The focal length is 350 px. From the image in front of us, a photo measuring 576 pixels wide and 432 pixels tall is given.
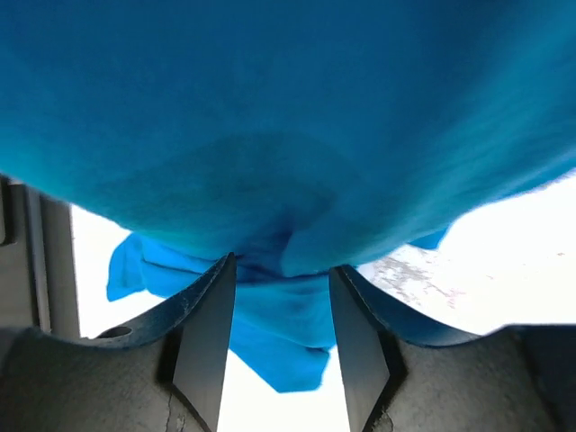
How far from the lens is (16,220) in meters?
0.301

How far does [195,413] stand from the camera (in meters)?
0.084

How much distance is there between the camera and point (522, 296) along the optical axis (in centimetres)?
31.8

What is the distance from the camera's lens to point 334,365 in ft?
1.027

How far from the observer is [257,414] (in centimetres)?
31.2

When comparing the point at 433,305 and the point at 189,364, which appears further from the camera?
the point at 433,305

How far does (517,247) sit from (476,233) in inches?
1.59

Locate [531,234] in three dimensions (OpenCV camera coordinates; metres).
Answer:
(0.223, 0.016, 0.317)

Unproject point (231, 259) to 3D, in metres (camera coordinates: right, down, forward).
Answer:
(-0.022, 0.017, 0.143)

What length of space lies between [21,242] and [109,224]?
77 millimetres

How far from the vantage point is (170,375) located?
67mm

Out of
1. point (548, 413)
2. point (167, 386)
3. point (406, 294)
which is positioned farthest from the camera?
point (406, 294)

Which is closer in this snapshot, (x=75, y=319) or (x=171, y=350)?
(x=171, y=350)

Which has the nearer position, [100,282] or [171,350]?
[171,350]

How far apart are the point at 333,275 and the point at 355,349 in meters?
0.042

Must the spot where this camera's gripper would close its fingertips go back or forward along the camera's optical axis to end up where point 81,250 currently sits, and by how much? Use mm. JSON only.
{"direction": "forward", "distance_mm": 155}

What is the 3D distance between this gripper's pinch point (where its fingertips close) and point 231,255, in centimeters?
2.2

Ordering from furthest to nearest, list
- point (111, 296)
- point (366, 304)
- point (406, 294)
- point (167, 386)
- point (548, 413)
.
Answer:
point (406, 294), point (111, 296), point (366, 304), point (167, 386), point (548, 413)

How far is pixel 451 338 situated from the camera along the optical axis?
65 mm

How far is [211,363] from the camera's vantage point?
101 mm

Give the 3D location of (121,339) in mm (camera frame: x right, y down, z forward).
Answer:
(-32, 24, 67)

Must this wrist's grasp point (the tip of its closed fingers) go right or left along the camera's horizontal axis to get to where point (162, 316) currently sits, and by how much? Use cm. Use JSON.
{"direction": "left", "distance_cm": 2.9}

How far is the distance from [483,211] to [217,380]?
0.959ft

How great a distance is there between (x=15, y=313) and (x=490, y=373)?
37.3 centimetres

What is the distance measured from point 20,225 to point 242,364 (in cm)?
22.8

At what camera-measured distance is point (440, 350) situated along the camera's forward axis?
0.043m

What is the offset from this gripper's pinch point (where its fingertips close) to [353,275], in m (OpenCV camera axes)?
(0.024, -0.001, -0.031)
